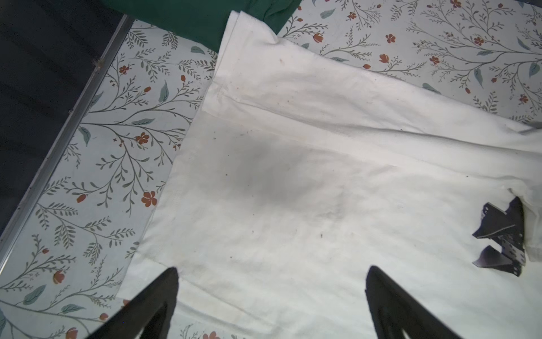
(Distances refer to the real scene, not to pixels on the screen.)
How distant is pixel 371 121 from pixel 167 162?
0.912 ft

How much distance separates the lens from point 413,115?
26.6cm

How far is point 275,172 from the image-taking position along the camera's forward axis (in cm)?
24.4

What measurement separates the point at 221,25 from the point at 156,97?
128 millimetres

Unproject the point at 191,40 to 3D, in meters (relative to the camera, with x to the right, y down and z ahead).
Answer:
(-0.121, -0.183, 0.287)

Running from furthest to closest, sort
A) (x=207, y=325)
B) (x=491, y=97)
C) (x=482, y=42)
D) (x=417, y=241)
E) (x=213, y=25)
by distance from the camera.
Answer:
(x=482, y=42), (x=491, y=97), (x=213, y=25), (x=417, y=241), (x=207, y=325)

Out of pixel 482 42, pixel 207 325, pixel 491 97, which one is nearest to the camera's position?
pixel 207 325

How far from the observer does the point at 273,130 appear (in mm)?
258

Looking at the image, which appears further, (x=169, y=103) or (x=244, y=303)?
(x=169, y=103)

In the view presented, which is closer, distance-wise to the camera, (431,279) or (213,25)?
(431,279)

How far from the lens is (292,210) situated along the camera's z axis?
0.763 ft

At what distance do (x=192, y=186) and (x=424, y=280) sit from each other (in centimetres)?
29.4

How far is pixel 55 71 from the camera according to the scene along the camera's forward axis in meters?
0.271

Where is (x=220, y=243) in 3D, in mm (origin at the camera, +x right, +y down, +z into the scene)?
(-60, 80, 221)

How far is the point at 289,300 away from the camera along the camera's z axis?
210 mm

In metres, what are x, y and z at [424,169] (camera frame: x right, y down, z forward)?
(0.202, 0.000, 0.249)

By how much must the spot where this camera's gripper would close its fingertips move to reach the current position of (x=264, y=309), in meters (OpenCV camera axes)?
(-0.007, 0.091, 0.113)

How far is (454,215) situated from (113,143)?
1.450 ft

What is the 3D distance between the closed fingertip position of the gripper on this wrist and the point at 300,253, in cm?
13.8

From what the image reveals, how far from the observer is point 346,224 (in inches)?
9.07

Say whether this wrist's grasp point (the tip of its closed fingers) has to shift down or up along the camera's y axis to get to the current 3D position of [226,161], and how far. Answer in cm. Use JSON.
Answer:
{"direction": "up", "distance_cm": 6.1}

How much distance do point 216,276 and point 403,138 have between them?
278mm

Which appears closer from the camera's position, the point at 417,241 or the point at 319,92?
the point at 417,241

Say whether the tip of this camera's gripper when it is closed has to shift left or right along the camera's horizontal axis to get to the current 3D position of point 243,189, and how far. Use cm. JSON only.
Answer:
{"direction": "left", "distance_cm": 3.4}

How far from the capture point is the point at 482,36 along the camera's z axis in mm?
311

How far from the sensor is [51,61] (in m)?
0.264

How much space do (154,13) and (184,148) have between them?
0.186 metres
